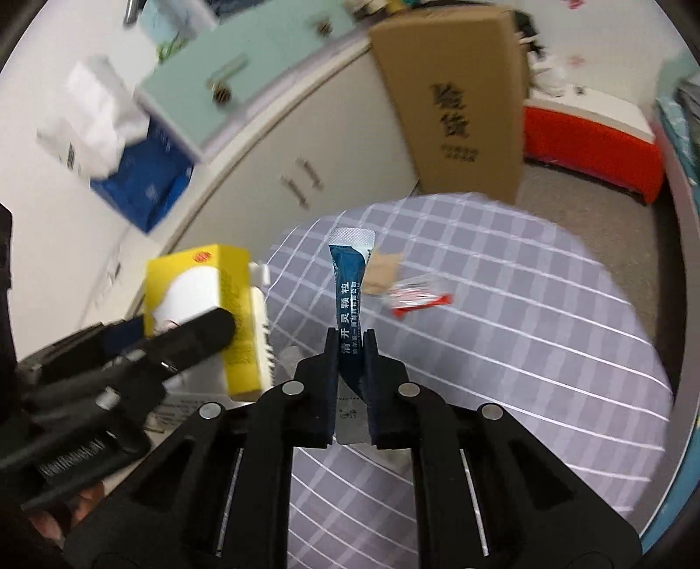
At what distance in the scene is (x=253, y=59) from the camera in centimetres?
51.6

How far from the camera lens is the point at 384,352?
0.257 m

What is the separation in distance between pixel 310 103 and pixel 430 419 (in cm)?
74.2

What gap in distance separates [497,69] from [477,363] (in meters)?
0.770

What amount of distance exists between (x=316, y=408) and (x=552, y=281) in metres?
0.257

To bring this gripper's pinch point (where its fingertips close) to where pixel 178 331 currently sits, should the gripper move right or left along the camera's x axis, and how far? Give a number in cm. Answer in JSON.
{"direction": "left", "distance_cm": 6.5}

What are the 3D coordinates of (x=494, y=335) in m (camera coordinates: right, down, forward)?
(0.132, 0.061, 0.219)

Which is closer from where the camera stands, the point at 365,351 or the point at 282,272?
the point at 365,351

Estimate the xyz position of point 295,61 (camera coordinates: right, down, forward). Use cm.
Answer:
(-16.7, -61.7, 61.2)

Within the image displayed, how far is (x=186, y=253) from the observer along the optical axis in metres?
0.118

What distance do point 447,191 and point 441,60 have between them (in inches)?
24.09

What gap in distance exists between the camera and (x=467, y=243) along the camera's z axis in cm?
27.6

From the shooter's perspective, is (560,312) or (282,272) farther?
(282,272)

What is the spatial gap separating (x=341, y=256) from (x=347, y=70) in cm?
79.9

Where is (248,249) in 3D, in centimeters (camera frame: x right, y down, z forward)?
(-25.2, -5.0, 62.8)

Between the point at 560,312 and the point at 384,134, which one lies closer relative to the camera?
the point at 560,312

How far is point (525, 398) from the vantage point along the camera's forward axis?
17.9 centimetres

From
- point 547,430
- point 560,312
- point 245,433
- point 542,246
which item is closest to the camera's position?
point 245,433

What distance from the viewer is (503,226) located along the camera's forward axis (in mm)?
267

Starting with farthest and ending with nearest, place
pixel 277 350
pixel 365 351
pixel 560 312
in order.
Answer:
pixel 277 350
pixel 560 312
pixel 365 351

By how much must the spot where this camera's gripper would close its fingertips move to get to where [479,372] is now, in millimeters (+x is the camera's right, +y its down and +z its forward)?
(113, 55, 81)

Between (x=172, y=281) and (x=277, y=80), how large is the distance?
741mm

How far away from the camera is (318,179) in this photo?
73.4 cm

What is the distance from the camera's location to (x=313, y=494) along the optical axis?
200mm

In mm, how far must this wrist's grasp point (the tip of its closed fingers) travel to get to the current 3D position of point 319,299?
194

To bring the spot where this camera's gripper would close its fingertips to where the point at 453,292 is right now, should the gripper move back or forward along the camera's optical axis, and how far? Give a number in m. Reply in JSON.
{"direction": "forward", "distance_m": 0.128}

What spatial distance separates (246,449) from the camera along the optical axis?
50mm
